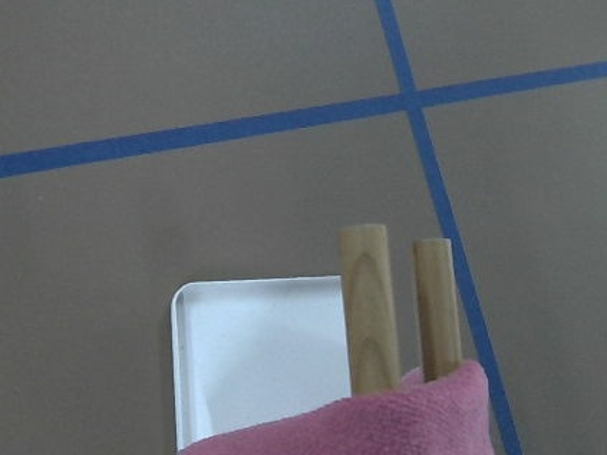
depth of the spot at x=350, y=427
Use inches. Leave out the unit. 6.7
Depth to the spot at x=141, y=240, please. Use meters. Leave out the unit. 0.308
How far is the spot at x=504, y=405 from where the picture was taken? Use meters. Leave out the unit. 0.359
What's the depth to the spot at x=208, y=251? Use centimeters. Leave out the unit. 31.9
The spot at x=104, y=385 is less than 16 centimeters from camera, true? no
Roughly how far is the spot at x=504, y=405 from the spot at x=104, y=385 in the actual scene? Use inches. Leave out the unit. 8.3
